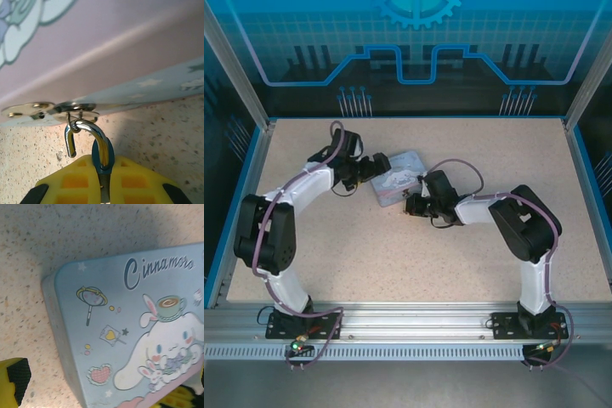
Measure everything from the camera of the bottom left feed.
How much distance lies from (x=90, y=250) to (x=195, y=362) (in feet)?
0.53

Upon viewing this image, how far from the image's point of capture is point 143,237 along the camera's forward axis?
22.6cm

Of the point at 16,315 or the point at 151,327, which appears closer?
the point at 151,327

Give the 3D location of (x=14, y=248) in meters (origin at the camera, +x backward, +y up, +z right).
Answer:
(-0.162, 0.053, -0.079)

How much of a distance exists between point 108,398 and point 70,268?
9.7 cm

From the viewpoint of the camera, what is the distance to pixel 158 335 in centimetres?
14.5

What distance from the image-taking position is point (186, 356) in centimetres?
16.4

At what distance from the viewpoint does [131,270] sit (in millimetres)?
129

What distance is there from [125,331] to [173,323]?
0.05 m

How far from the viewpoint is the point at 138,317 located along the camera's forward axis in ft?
0.44

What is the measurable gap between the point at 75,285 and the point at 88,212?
0.12 metres

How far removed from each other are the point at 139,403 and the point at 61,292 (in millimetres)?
109

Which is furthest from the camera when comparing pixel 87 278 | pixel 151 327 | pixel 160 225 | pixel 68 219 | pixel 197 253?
pixel 160 225

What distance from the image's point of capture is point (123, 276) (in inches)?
4.99

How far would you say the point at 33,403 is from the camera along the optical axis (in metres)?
0.18

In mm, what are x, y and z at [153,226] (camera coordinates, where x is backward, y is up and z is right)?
(-233, 109, 71)

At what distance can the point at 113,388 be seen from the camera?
0.13 metres

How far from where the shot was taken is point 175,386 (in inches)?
6.27

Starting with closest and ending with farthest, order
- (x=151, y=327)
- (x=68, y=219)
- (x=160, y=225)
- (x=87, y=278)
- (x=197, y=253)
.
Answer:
(x=87, y=278) < (x=151, y=327) < (x=197, y=253) < (x=68, y=219) < (x=160, y=225)

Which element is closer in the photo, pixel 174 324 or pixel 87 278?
pixel 87 278

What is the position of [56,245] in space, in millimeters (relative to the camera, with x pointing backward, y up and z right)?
(-178, 62, -46)

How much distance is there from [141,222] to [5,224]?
157 millimetres

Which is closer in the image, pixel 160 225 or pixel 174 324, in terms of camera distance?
pixel 174 324
